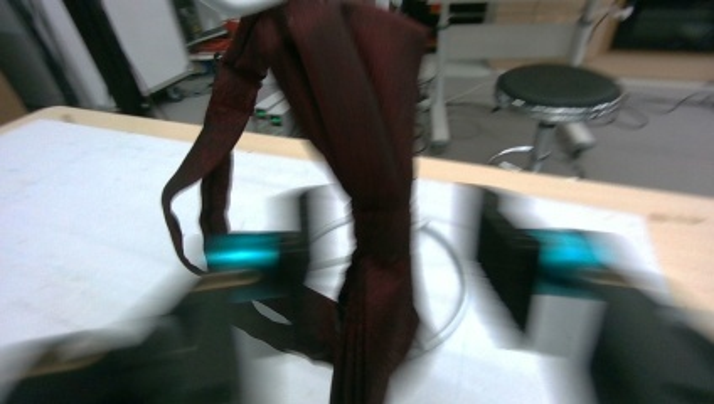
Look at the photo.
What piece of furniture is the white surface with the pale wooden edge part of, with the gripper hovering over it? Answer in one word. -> Table
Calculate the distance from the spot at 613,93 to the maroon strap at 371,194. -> 1.055 m.
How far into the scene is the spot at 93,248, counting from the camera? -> 0.318 m.
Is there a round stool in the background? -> Yes, a round stool with a dark seat stands behind the table.
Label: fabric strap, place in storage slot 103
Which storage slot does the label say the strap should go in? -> Slot 103
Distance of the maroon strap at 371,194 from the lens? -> 0.102 m.
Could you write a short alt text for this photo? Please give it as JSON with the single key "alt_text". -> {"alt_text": "A dark red strip of fabric hangs in front of a robot gripper above a white tabletop, with a room blurred behind."}
